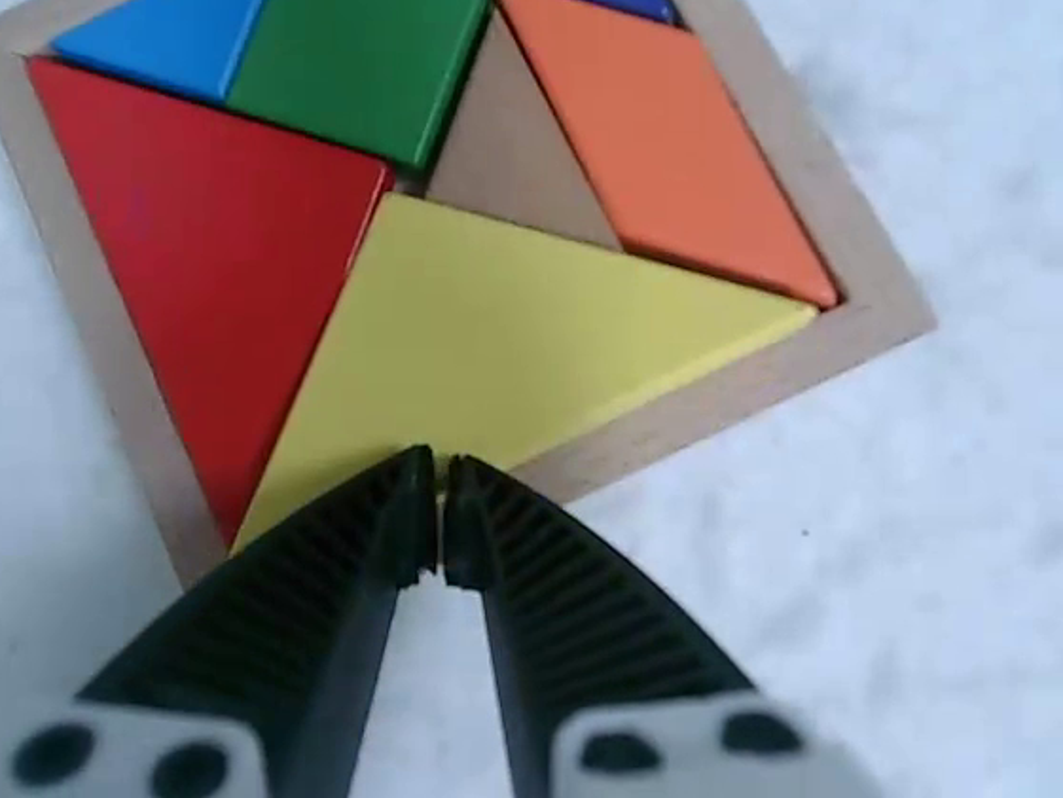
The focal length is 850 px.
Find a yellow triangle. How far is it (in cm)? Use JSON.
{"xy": [514, 334], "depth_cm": 13.8}
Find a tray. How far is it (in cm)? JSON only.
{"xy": [103, 294], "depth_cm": 14.8}
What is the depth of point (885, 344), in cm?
13.6
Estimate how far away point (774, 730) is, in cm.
7.6
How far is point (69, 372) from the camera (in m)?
0.152
